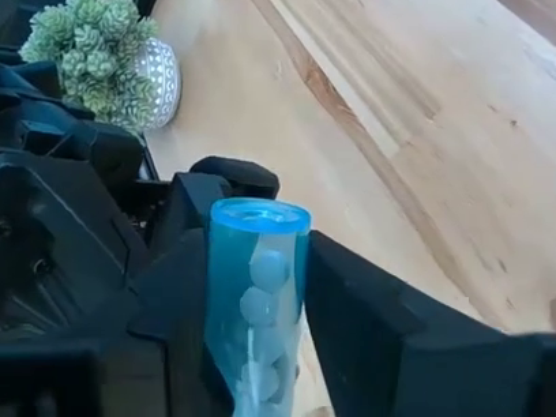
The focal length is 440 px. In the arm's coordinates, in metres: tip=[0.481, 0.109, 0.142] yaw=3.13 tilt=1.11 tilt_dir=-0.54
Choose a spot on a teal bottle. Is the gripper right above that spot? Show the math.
Teal bottle: at (255, 295)
Going straight down, the gripper lands at: (543, 236)
Error right in the picture ~ 0.009 m, after correcting for the viewing angle (in raw pixels, the point is left of the landing spot)
Error up in the picture ~ -0.010 m
Picture right, in the arm's axes = (cos(yaw), sin(yaw)) = (cos(3.13), sin(3.13)) = (-1.000, 0.012)
Picture up, in the arm's axes = (-sin(yaw), cos(yaw)) = (-0.012, -1.000)
Move = error right * picture right + error up * picture up = 0.009 * (-1.000, 0.012) + (-0.010) * (-0.012, -1.000) = (-0.009, 0.010) m
Target = tip + move = (0.481, 0.109) + (-0.009, 0.010) = (0.472, 0.119) m
Distance to move = sqrt((-0.009)**2 + 0.010**2) = 0.013 m
Lined up (within 0.02 m)? 0.013 < 0.02, so yes
